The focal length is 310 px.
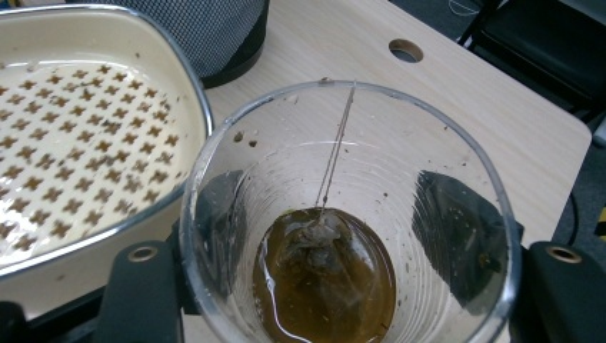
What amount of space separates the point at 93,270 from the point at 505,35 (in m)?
1.161

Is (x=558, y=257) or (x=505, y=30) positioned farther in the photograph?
(x=505, y=30)

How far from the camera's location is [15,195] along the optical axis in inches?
5.44

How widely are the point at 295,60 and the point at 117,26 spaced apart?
8.90 inches

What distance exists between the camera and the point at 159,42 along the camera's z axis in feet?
0.573

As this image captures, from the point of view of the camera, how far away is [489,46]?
960mm

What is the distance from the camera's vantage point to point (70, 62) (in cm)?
18.2

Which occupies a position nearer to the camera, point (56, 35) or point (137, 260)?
point (137, 260)

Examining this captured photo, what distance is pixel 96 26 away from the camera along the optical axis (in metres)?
0.176

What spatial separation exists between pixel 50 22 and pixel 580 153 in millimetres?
530

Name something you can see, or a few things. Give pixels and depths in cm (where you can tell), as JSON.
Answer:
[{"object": "perforated insert", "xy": [70, 143], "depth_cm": 15.6}, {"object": "wet tea bag", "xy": [315, 247]}, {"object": "cup", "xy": [343, 165]}]

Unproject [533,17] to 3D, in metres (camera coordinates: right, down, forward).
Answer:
(0.755, -0.501, 1.006)

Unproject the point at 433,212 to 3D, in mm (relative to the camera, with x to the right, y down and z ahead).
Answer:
(48, 15, 113)

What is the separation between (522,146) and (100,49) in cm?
42.7

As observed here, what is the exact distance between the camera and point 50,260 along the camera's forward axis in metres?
0.104

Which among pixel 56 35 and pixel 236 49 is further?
pixel 236 49

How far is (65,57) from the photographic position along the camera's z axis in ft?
0.593

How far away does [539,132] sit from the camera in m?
0.389
